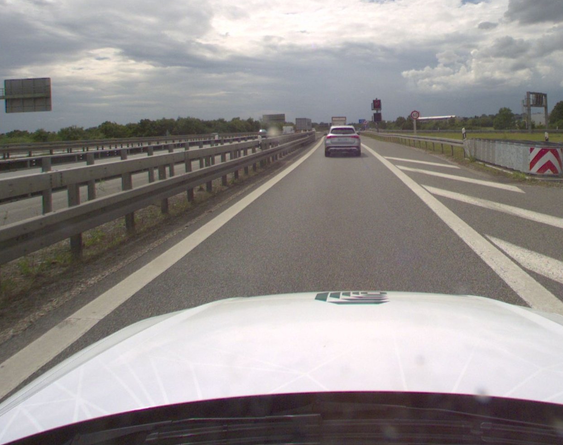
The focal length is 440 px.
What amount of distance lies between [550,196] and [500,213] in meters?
2.65

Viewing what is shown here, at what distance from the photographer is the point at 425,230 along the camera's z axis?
635 cm

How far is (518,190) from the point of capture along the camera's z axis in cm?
957

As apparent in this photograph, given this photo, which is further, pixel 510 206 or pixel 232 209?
pixel 232 209

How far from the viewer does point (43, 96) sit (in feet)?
191

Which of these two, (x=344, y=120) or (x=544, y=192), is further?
(x=344, y=120)

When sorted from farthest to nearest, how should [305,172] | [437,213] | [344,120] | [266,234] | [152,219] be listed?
[344,120]
[305,172]
[152,219]
[437,213]
[266,234]

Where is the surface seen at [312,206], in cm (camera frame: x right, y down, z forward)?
(64, -30, 871)

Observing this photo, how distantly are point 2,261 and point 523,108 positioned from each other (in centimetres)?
8282

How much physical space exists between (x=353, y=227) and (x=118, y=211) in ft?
10.8

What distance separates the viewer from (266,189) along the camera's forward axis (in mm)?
11516

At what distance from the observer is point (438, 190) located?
1008cm

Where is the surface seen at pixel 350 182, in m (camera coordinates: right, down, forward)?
(1.97, -1.07, 12.17)

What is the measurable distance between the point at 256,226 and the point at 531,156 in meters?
8.52

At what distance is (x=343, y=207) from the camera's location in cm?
850

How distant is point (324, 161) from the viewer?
19949 mm

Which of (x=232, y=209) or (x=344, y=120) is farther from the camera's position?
(x=344, y=120)

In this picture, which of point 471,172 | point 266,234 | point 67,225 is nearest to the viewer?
point 67,225

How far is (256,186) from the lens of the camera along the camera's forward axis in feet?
40.6

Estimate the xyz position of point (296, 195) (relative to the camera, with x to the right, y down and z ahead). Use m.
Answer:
(0.39, -0.63, 10.41)

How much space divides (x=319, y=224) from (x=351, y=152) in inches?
578

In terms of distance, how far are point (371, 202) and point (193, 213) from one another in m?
3.47

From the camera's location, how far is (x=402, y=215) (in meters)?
7.43
